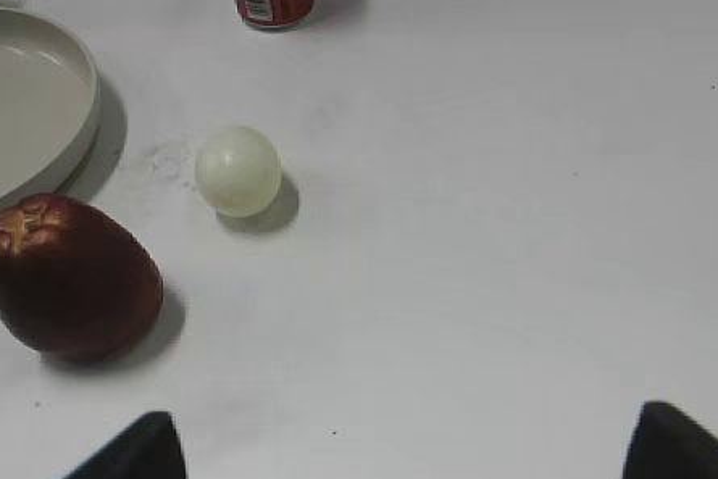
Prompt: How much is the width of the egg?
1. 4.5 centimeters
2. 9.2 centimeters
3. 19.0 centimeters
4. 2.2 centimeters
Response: 1. 4.5 centimeters

